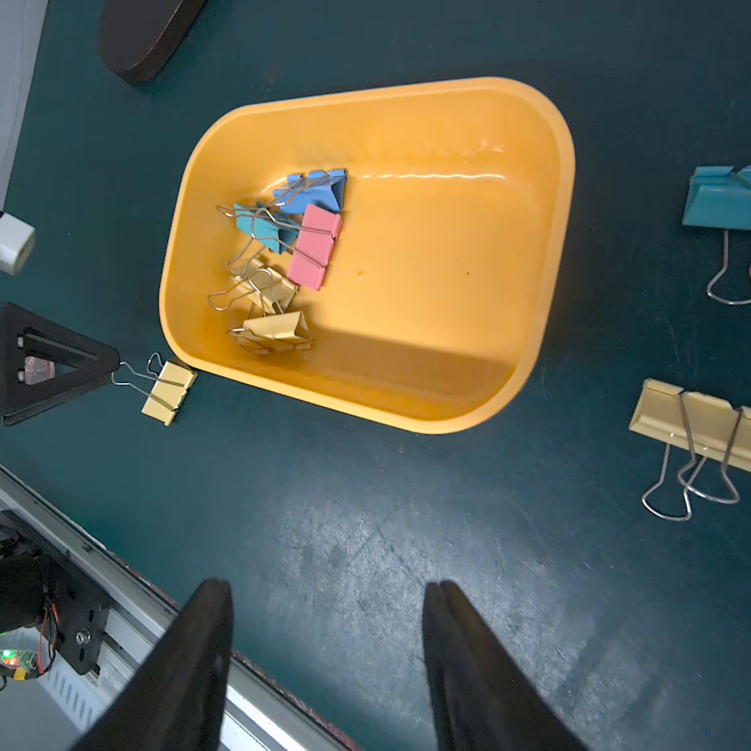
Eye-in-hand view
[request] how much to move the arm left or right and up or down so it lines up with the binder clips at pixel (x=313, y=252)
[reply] Left 0.4 cm and up 2.2 cm.
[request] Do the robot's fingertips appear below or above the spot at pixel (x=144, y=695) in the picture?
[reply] Above.
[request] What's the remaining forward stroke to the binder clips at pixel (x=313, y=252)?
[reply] About 24.1 cm.
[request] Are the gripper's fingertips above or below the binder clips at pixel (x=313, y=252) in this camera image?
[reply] Below.
